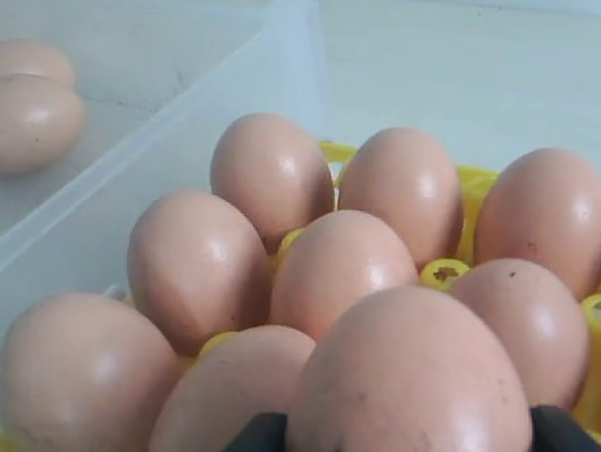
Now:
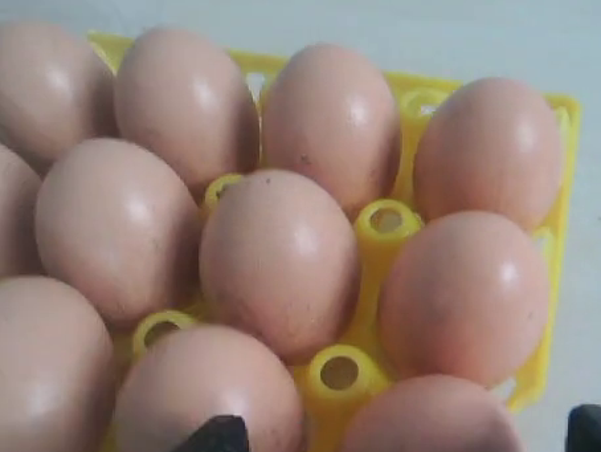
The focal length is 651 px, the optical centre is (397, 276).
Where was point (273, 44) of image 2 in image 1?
hidden
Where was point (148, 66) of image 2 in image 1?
[385, 156]
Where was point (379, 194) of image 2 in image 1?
[593, 291]
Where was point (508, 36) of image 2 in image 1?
out of view
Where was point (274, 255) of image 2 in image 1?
[528, 330]
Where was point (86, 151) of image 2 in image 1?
[341, 221]
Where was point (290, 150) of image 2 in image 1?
[516, 239]
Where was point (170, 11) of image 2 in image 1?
[342, 127]
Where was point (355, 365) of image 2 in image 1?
out of view
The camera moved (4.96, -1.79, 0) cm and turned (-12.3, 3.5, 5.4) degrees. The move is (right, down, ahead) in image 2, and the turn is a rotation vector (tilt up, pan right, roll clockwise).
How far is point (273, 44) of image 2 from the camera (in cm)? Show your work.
Match in image 1: hidden, so can't triangulate
Depth by eye ~ 30.2 cm
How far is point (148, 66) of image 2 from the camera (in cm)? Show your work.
Match in image 1: (385, 156)
Lens distortion: small
With the camera's turn undone = (385, 156) rotated by (12.3, -3.5, -5.4) degrees = (324, 6)
Shift in x = 324 - 148 = 176 px
Pixels from centre = 324 - 397 = -73 px
Depth = (focal length * move right - pixels from centre * move ahead) / shift = (651 * 4.96 - (-73) * 0) / 176 = (3228.96 - 0) / 176 = 3228.96 / 176 = 18.3 cm
